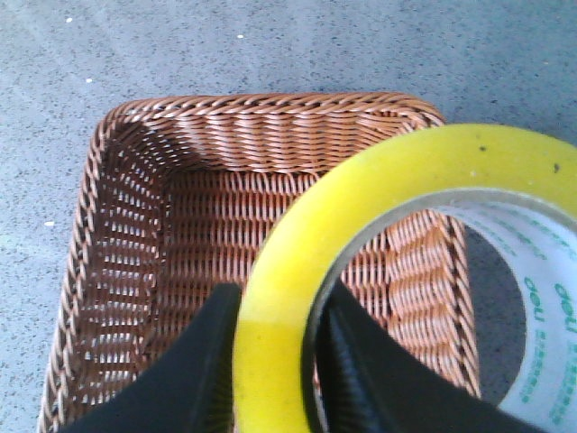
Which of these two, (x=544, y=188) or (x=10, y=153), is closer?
(x=544, y=188)

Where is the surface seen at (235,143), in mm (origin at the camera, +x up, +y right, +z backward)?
(40, -41, -339)

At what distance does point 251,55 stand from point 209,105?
0.374ft

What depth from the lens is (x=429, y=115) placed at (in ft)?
0.986

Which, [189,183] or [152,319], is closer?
[152,319]

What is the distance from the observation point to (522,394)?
13.3cm

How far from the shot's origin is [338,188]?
9.3cm

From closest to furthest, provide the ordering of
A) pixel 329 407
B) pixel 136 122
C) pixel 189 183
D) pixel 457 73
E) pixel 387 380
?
pixel 387 380 → pixel 329 407 → pixel 136 122 → pixel 189 183 → pixel 457 73

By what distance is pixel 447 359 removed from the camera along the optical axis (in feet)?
0.837

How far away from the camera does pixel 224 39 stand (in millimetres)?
417

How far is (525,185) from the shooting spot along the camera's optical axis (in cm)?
9.4

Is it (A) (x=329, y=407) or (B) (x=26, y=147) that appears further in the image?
(B) (x=26, y=147)

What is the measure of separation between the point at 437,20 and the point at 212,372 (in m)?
0.417

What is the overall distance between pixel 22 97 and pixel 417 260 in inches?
14.85

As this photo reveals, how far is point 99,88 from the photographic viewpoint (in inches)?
16.12

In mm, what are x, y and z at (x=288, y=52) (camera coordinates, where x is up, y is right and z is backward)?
(132, -1, -407)

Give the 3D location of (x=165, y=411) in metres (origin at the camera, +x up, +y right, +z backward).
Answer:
(-0.030, -0.017, -0.062)

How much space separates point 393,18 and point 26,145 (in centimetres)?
35.3

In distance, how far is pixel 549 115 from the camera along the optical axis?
367 millimetres

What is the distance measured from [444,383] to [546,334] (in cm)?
8.1

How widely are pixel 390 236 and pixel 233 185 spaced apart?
13.0 cm

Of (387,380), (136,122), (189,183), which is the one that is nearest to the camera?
(387,380)

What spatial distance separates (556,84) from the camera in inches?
14.77
